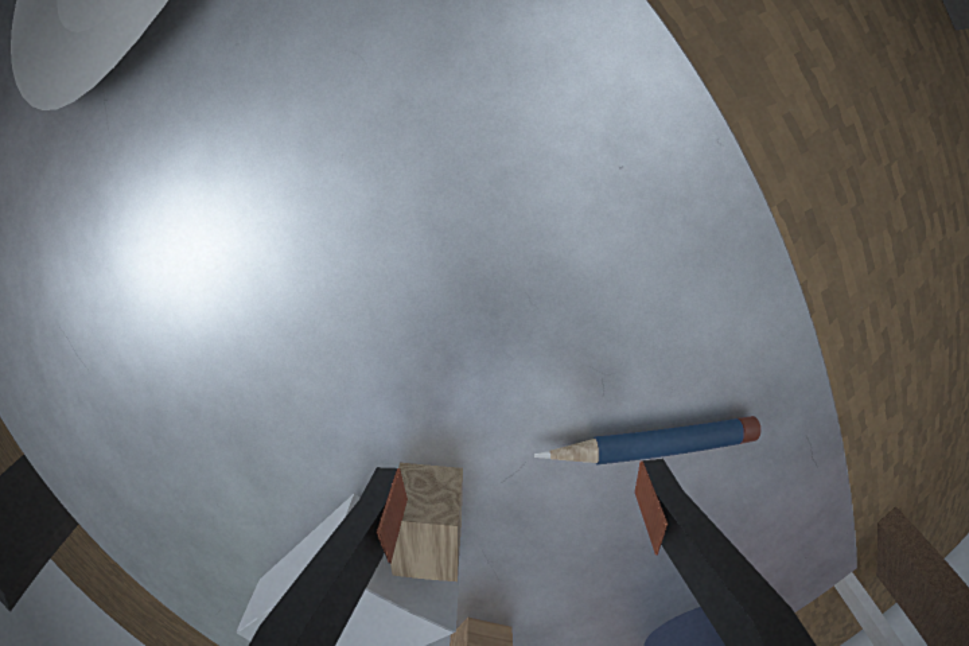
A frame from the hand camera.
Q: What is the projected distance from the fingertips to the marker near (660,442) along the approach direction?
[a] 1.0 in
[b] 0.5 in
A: a
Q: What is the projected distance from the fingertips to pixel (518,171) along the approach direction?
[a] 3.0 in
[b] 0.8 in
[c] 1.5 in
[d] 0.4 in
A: c
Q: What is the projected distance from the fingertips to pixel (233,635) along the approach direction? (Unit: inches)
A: 0.7 in
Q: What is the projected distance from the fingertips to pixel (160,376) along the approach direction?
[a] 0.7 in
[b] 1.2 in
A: b
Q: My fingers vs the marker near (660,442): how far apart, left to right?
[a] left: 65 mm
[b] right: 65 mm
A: b
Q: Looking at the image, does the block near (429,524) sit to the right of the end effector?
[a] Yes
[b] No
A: b
